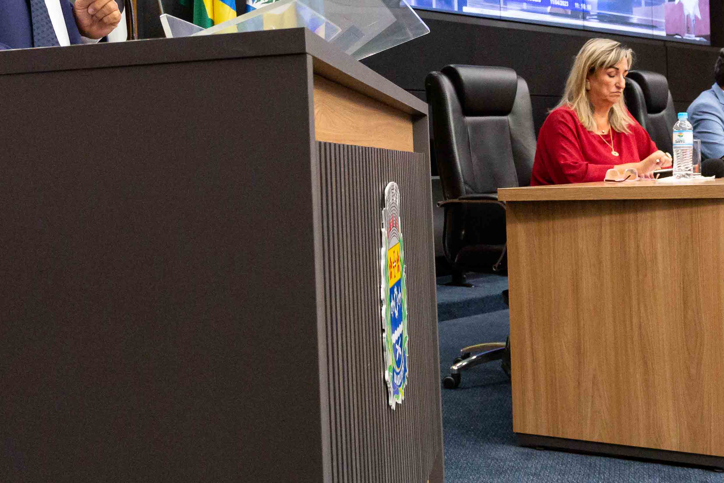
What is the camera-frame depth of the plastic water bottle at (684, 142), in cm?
263.3
